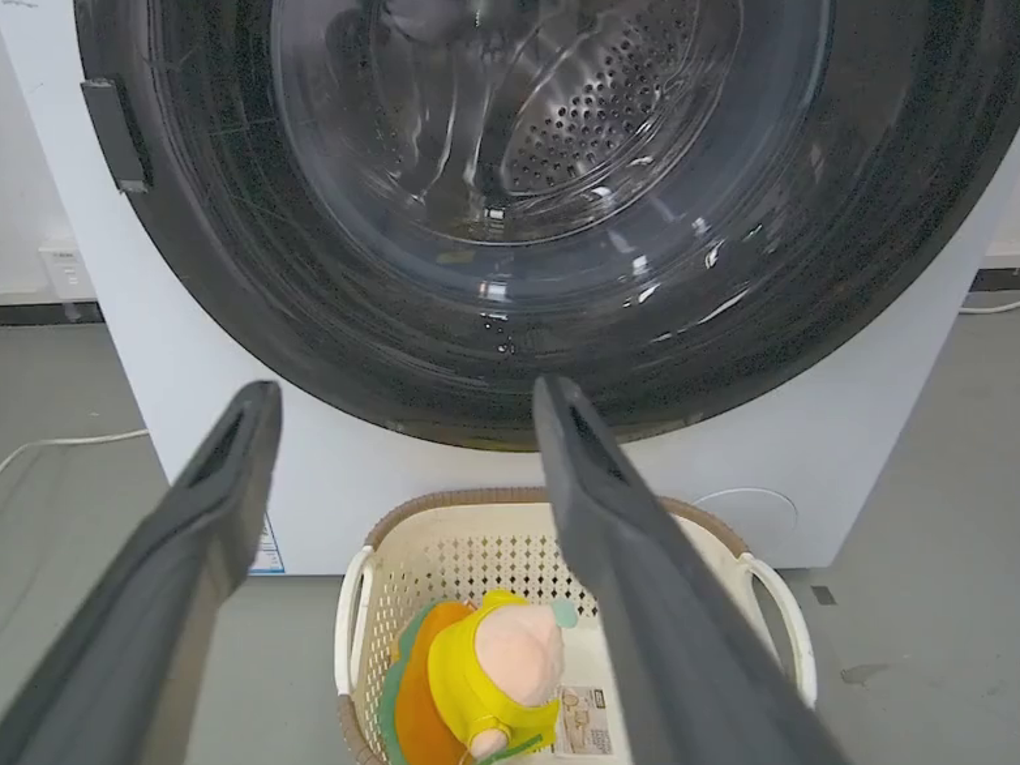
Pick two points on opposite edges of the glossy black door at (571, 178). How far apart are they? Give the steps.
Actual size ≈ 48.6 cm
Edges: (114, 178), (1002, 178)
Apparent size = 1002 - 114 = 888 px
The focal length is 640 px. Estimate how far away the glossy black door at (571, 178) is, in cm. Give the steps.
Depth = focal length · actual size / apparent size = 640 · 48.6 / 888 = 35.0 cm
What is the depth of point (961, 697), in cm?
51.5
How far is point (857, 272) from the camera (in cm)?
36.5
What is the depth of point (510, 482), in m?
0.54
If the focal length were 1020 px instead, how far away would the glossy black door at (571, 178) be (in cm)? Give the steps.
Depth = focal length · actual size / apparent size = 1020 · 48.6 / 888 = 55.8 cm
